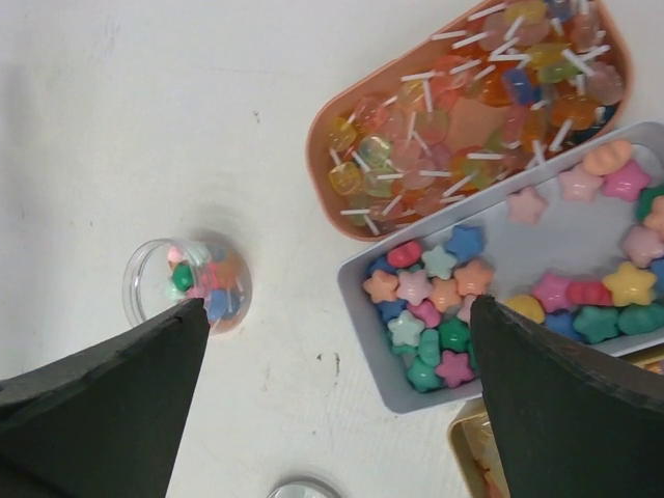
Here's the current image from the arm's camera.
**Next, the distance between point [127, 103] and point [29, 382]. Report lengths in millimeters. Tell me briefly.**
446 millimeters

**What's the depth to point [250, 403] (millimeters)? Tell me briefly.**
Roughly 381 millimeters from the viewpoint.

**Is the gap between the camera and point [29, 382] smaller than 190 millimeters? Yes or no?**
Yes

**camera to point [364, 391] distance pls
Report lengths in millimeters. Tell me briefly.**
About 331 millimeters from the camera.

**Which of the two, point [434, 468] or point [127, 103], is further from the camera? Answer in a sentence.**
Point [127, 103] is deeper.

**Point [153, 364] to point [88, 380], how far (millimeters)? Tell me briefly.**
~25 millimeters

